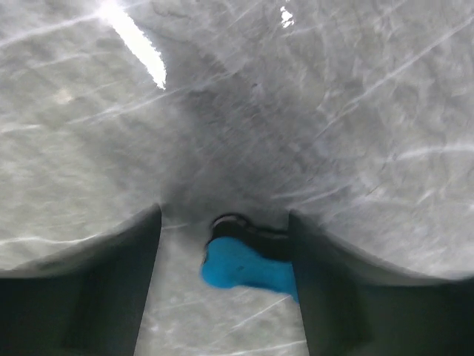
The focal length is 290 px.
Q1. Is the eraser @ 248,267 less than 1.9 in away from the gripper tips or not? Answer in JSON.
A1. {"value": true}

